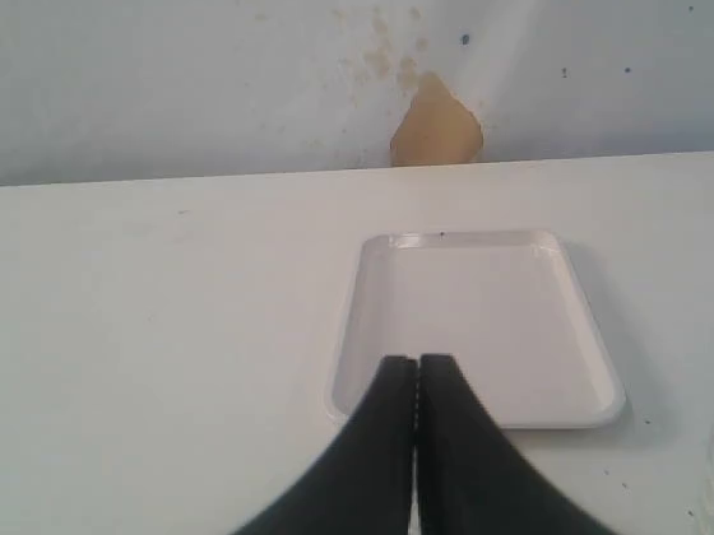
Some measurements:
Approach-axis distance from fingertips to the tray at x=488, y=298, please. Reply in plain English. -> To be level with the tray at x=488, y=298, the gripper must still advance 0.327 m.
Left or right of the gripper: the tray at x=488, y=298? Reply in plain English. -> Measured against the claw, the tray at x=488, y=298 lies right.
